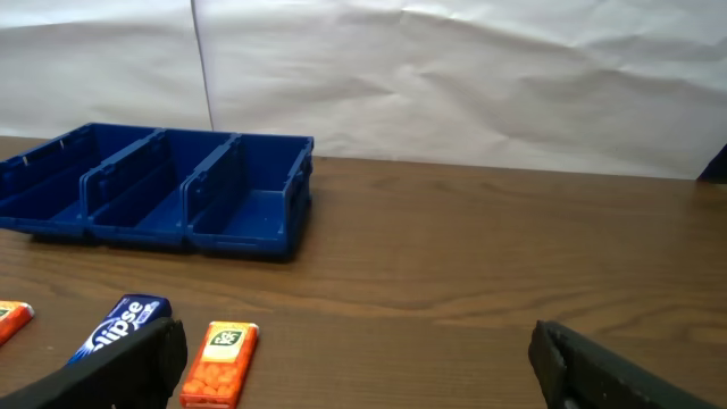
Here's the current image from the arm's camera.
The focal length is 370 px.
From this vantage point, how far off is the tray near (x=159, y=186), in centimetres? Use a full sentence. The estimated depth of the tray near (x=159, y=186) from the camera is 46.2 centimetres.
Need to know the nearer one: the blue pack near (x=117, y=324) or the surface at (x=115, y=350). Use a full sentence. Of the blue pack near (x=117, y=324) and the surface at (x=115, y=350), the shallower in depth is the surface at (x=115, y=350).
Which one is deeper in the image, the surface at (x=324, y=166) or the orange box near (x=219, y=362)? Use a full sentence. From the camera's viewpoint, the farther of the orange box near (x=219, y=362) and the surface at (x=324, y=166) is the surface at (x=324, y=166).
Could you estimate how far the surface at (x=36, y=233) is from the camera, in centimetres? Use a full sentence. In camera coordinates, the surface at (x=36, y=233) has a depth of 37.6 centimetres.
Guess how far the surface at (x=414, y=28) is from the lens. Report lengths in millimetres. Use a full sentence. From the lens, the surface at (x=414, y=28) is about 509 millimetres away.
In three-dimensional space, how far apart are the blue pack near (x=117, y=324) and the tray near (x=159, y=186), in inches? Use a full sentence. Going straight from the blue pack near (x=117, y=324) to the tray near (x=159, y=186) covers 9.2 inches.
